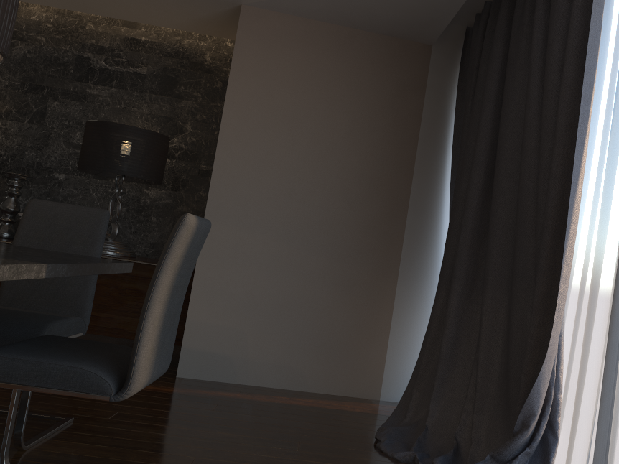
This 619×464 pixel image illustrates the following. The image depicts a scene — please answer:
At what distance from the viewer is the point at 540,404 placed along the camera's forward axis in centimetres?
245

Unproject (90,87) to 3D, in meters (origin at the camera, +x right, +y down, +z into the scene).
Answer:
(-1.73, -1.16, 5.33)

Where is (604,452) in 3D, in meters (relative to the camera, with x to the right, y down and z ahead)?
(1.09, 0.82, 2.25)

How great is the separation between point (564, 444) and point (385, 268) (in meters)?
1.97

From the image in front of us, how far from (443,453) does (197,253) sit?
63.1 inches

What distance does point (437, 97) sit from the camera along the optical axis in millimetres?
4377

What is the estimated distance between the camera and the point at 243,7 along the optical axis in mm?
4326

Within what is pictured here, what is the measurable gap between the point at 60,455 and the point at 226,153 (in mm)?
2231

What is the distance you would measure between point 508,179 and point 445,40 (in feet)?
5.43

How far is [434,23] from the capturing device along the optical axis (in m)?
3.99

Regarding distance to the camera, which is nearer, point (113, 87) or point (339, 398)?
point (339, 398)

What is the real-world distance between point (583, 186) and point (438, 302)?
4.04 ft

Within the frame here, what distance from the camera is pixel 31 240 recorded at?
3.05m

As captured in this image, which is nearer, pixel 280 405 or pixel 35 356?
pixel 35 356

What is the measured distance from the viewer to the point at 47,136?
532 cm

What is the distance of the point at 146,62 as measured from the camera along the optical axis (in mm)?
5320

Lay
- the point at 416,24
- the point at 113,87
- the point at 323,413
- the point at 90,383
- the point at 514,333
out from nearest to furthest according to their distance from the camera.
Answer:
the point at 90,383, the point at 514,333, the point at 323,413, the point at 416,24, the point at 113,87

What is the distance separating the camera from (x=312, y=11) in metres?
4.21

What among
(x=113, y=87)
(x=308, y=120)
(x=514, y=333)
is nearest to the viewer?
(x=514, y=333)

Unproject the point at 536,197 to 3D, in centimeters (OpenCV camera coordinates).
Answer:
(105, -16, 283)

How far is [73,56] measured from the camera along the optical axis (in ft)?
17.5

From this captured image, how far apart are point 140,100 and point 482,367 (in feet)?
11.8

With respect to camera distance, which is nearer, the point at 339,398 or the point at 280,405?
the point at 280,405
